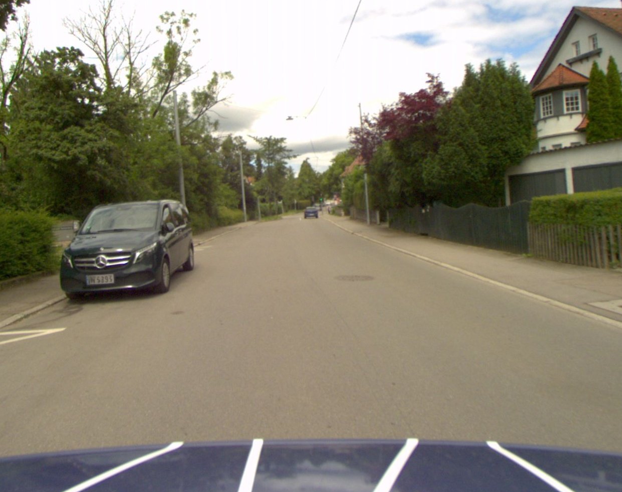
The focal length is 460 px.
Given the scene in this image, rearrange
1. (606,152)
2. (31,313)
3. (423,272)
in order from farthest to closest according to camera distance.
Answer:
(606,152) → (423,272) → (31,313)

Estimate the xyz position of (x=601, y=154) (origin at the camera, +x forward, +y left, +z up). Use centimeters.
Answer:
(1446, -848, 276)

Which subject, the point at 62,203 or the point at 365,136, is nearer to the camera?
the point at 62,203

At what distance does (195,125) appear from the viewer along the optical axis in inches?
1152

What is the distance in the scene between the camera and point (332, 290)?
8852 mm

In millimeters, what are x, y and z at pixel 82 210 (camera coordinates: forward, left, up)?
(20598, 10944, 1687)

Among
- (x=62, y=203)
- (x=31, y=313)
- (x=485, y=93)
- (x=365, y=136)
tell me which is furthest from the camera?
(x=365, y=136)

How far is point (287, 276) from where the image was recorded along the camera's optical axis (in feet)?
35.5

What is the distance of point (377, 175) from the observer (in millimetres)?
22929

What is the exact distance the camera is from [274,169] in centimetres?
6331

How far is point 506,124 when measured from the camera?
52.7 ft

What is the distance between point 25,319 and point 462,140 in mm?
13873

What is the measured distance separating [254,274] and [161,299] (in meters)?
3.10

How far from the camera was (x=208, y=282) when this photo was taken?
10471mm

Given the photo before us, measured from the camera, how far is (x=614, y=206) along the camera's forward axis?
8.97m

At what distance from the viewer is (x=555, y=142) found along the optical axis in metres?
24.8

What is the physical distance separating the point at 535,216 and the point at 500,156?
583cm

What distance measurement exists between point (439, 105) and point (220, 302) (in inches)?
498

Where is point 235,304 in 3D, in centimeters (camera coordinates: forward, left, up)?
(793, 136, -100)

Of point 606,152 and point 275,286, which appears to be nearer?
point 275,286

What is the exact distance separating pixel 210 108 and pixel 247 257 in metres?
20.6

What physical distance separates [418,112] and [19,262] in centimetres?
1343

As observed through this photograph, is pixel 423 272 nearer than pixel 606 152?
Yes
